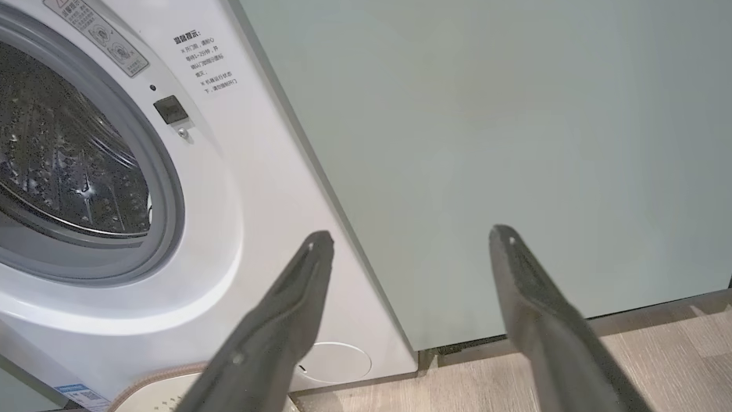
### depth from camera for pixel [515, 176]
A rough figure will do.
Roughly 14 inches.

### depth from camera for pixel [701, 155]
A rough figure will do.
Roughly 13 inches.

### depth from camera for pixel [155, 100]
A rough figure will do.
Roughly 14 inches.

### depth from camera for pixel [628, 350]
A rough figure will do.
Roughly 20 inches.

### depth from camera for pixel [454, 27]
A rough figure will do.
Roughly 11 inches.

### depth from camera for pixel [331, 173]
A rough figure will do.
Roughly 14 inches.

